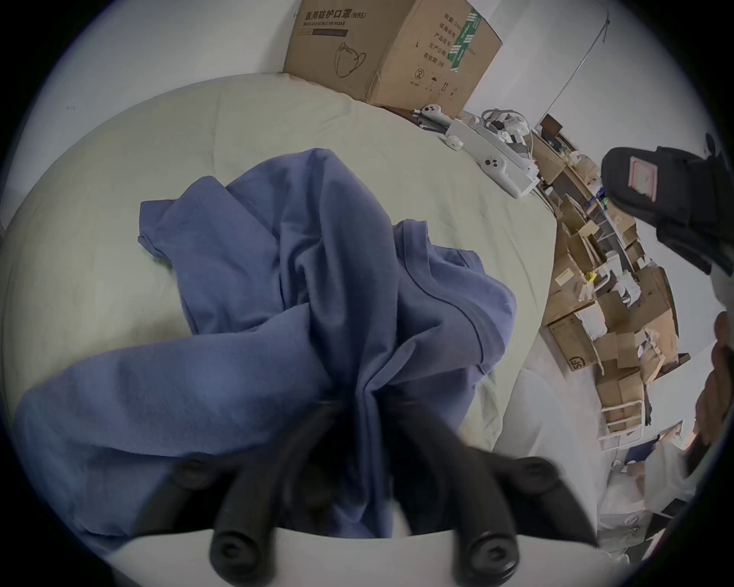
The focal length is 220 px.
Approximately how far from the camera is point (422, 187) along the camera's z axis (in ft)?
0.82

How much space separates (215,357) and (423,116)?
0.82 metres

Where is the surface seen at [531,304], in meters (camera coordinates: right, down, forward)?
(0.204, 0.013, 0.221)

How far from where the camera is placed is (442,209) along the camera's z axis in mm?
239

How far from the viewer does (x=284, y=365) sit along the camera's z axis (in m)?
0.09

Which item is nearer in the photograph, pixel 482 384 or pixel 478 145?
pixel 482 384

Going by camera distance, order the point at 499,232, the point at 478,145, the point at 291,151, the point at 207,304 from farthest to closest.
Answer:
the point at 478,145 > the point at 499,232 > the point at 291,151 > the point at 207,304

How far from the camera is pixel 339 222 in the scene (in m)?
0.12

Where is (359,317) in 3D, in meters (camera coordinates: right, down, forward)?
(-0.004, 0.011, 0.104)

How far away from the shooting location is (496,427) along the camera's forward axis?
13.5cm

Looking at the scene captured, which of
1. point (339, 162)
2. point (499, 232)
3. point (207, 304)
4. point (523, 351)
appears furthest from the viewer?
point (499, 232)

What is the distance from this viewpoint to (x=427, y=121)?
523 millimetres

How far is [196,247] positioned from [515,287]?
0.30 meters

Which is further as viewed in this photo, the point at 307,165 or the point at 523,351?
the point at 523,351

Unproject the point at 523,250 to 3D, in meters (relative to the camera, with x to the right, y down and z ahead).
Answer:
(0.246, -0.070, 0.281)

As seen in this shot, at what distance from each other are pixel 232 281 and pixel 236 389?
0.210ft

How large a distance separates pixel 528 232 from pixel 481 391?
1.129 ft

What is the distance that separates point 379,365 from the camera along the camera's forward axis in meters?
0.09

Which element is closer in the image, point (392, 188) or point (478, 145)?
point (392, 188)

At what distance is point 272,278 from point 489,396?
0.587ft

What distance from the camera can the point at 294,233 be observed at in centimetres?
12.9

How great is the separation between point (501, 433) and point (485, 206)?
0.32 metres

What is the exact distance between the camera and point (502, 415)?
0.466 ft
